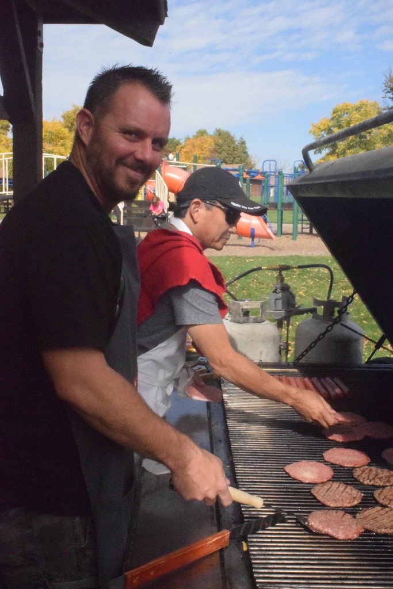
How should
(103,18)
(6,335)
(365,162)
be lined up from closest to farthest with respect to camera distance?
(6,335), (365,162), (103,18)

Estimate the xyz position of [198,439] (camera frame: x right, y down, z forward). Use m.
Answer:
(0.01, 0.72, 2.55)

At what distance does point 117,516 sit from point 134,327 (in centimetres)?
59

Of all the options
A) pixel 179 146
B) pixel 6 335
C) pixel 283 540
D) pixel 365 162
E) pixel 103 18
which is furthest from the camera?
pixel 179 146

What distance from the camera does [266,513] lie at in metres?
1.97

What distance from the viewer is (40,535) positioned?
1.54 m

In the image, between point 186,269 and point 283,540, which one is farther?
point 186,269

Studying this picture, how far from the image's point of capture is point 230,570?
5.44ft

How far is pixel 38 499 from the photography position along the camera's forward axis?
4.98ft

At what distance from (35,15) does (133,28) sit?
74cm

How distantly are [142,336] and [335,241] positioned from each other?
5.57ft

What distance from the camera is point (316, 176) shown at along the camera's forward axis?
2988 millimetres

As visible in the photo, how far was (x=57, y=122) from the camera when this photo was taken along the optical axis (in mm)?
27641

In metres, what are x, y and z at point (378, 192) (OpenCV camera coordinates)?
(0.67, -0.37, 1.89)

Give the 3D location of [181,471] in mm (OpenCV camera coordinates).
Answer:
(-42, 504, 1459)

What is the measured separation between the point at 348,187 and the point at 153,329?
110cm

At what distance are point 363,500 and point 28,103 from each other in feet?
10.2

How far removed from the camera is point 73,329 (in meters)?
1.28

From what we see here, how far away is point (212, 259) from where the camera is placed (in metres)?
13.7

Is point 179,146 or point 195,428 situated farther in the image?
point 179,146

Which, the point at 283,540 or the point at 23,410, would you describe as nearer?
the point at 23,410

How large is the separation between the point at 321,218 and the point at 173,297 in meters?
1.57

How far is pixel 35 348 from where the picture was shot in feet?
4.63
